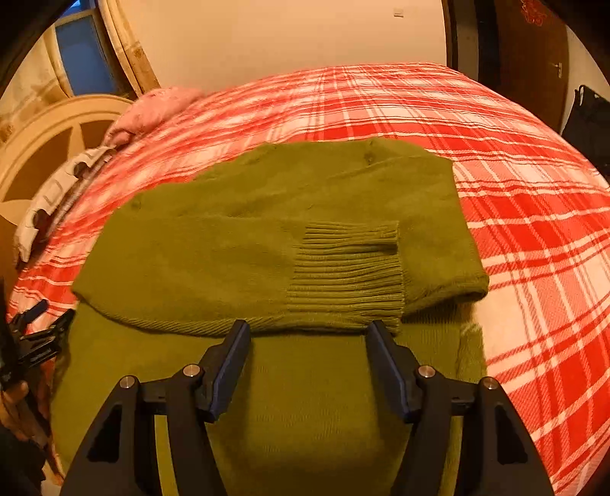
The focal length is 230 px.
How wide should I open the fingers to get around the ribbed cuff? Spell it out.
six centimetres
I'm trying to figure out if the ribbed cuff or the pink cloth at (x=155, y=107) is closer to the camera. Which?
the ribbed cuff
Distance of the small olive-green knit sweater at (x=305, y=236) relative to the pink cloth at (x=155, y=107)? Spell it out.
one hundred twenty centimetres
